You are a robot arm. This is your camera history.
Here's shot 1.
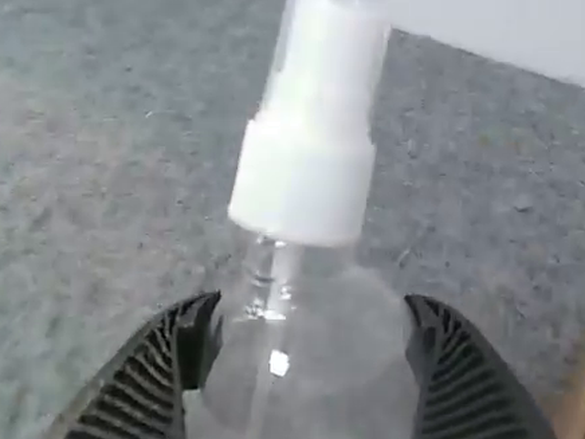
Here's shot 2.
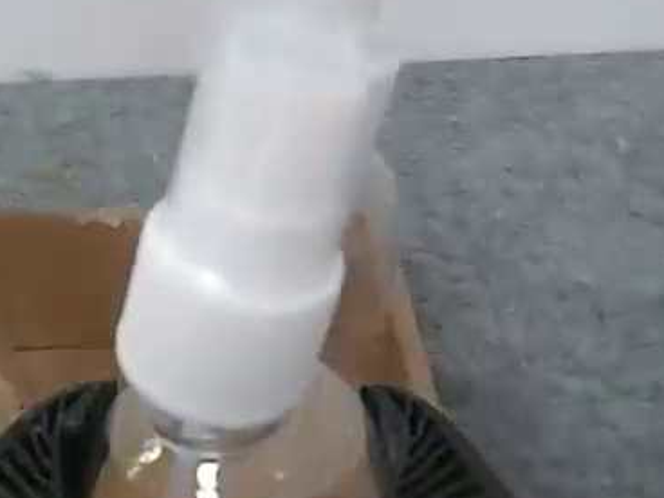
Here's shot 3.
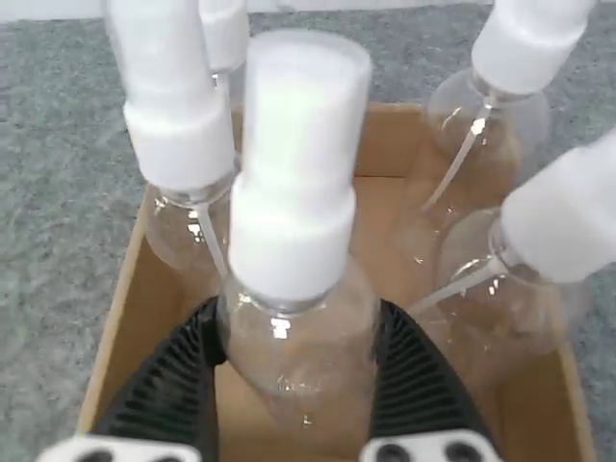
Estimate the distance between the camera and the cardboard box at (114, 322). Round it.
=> about 15 centimeters
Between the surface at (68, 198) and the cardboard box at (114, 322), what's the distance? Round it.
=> about 12 centimeters
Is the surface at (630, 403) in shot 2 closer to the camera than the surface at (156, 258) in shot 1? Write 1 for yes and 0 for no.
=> 1
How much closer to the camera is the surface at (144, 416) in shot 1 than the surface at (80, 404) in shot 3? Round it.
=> 9 centimeters
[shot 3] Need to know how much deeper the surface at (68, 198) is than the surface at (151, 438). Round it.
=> about 16 centimeters
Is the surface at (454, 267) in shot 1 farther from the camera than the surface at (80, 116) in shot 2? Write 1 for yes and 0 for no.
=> 1
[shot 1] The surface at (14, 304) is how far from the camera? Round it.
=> about 33 centimeters
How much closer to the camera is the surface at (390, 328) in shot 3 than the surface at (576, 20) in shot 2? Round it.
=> 23 centimeters
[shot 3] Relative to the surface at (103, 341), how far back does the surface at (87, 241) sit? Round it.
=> about 8 centimeters
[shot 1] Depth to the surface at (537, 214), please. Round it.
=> about 39 centimeters
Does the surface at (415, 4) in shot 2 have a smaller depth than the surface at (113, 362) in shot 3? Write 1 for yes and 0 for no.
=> 0
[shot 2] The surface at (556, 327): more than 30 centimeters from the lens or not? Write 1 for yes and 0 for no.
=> 0
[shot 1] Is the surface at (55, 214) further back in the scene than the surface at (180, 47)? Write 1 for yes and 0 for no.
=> 0
